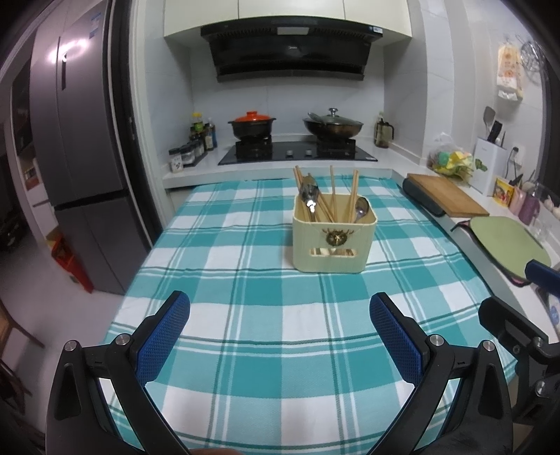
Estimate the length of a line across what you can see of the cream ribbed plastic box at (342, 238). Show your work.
Real span ≈ 15.2 cm
Endpoints: (292, 232), (371, 242)
Span in the image = √((371 - 292)² + (242 - 232)²) = 80 px
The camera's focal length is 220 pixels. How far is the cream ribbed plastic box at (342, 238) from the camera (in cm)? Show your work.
Depth = focal length × real span / span in the image = 220 × 15.2 / 80 = 41.8 cm
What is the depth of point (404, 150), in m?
1.002
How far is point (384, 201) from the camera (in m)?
0.685
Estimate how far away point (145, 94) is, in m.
0.604
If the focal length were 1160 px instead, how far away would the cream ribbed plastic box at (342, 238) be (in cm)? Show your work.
Depth = focal length × real span / span in the image = 1160 × 15.2 / 80 = 220.4 cm
